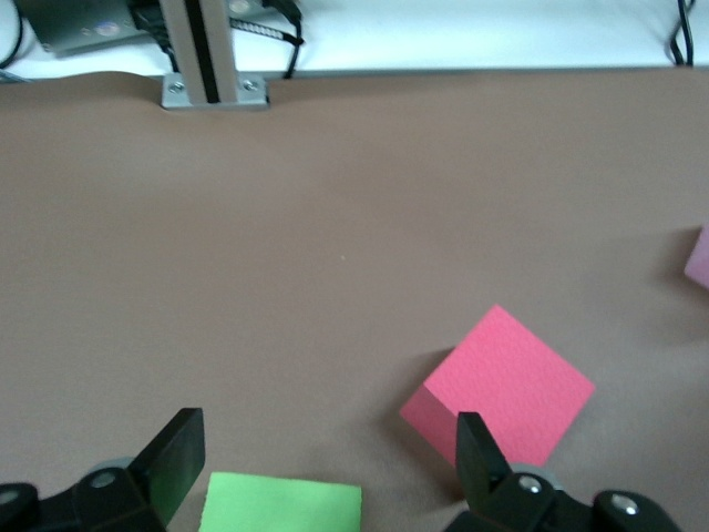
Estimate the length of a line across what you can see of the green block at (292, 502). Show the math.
Physical size ~ 5.9 cm
Edges: (206, 502), (360, 502)
Apparent size = 360 - 206 = 154 px
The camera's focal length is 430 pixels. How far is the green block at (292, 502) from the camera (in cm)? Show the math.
Depth = focal length * physical size / apparent size = 430 * 5.9 / 154 = 16.5 cm
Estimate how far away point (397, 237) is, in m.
0.30
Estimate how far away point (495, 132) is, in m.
0.37
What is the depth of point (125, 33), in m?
0.39
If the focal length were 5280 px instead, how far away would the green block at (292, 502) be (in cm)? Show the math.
Depth = focal length * physical size / apparent size = 5280 * 5.9 / 154 = 202.3 cm
